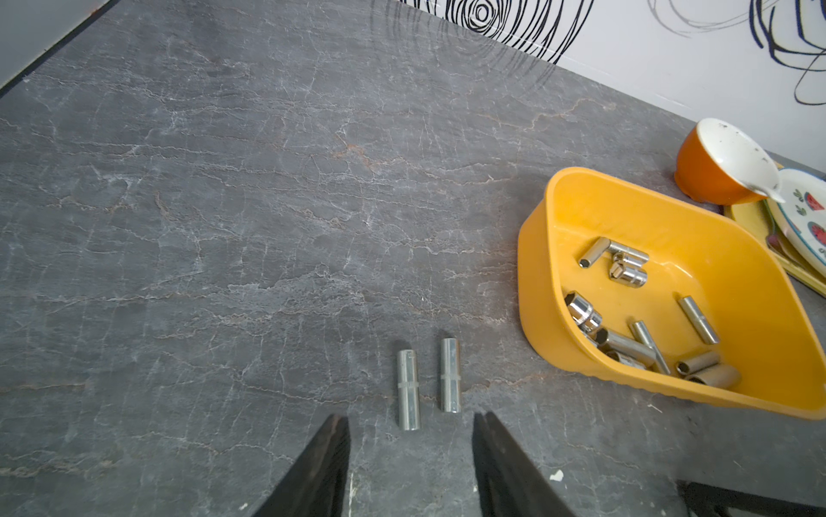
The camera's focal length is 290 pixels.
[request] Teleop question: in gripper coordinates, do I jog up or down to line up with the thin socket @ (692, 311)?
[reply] Down.
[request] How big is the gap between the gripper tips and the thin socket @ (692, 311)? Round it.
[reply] 35 centimeters.
